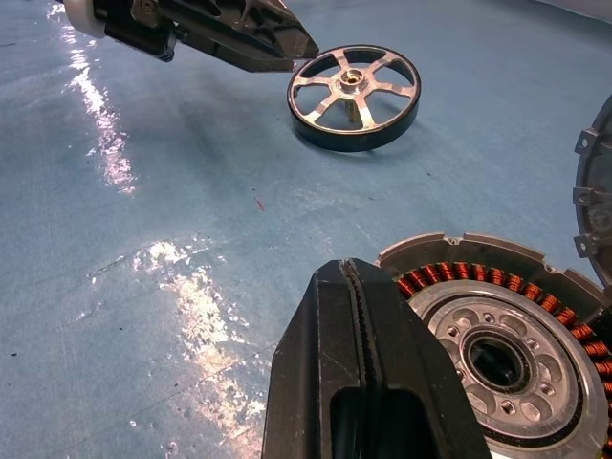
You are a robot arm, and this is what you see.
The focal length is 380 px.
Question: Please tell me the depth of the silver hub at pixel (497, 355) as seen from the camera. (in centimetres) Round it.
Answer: From the viewpoint of this photo, the silver hub at pixel (497, 355) is 12 cm away.

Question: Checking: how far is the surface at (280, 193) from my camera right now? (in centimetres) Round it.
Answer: The depth of the surface at (280, 193) is 21 cm.

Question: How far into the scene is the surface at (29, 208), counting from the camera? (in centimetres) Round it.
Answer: In this image, the depth of the surface at (29, 208) is roughly 19 cm.

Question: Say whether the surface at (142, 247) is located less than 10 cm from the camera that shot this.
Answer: no

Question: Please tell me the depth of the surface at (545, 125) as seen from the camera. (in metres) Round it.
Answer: Looking through the camera, the surface at (545, 125) is about 0.27 m away.

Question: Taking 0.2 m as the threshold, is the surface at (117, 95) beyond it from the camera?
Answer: yes

